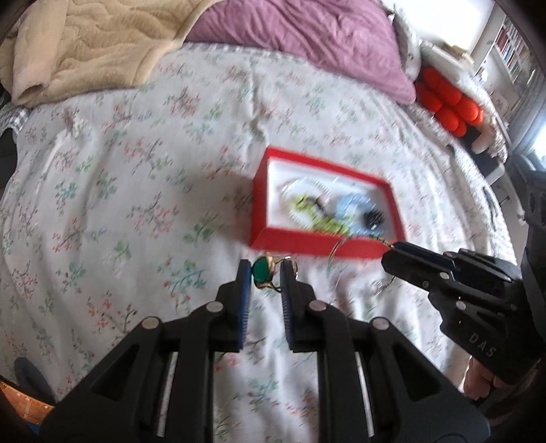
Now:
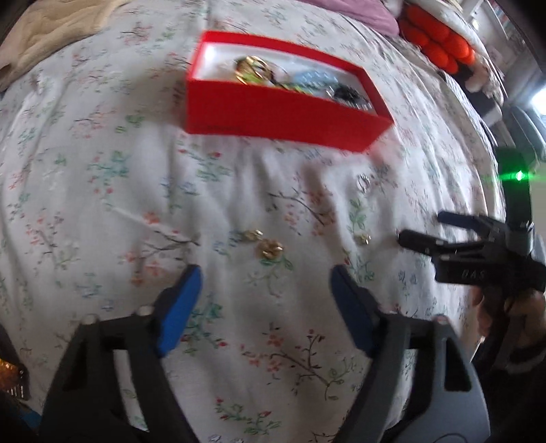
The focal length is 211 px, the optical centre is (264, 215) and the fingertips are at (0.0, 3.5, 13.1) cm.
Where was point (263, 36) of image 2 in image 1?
[313, 155]
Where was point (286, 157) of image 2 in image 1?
[324, 273]
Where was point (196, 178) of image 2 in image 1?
[262, 293]
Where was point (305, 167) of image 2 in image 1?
[337, 281]
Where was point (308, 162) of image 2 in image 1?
[339, 277]
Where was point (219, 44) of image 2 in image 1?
[277, 160]
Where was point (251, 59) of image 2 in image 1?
[304, 189]
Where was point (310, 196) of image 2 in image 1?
[339, 303]
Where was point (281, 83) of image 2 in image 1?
[327, 216]
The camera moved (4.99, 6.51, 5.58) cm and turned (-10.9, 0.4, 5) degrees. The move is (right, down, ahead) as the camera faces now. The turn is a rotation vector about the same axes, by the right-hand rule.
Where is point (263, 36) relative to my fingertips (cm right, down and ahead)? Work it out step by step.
Match in image 1: (313, 155)
Lens distortion: too large to triangulate
Depth ≈ 15.0 cm
Right of the camera ≈ -0.1 cm
Down from the camera ≈ -17.3 cm
From the fingertips = (right, down, depth) − fingertips = (-0.1, -17.3, 15.0) − (0.0, 3.5, 13.1) = (-0.1, -20.8, 1.9) cm
If I closed now, would that point be between the fingertips? no
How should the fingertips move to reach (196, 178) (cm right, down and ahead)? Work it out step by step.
Match in image 1: (262, 293)
Lens distortion: too large to triangulate
Depth ≈ 14.6 cm
Right of the camera ≈ -4.9 cm
Down from the camera ≈ -2.7 cm
From the fingertips = (right, down, depth) − fingertips = (-4.9, -2.7, 14.6) − (0.0, 3.5, 13.1) = (-4.9, -6.2, 1.5) cm
If I closed now, would that point be between the fingertips? no
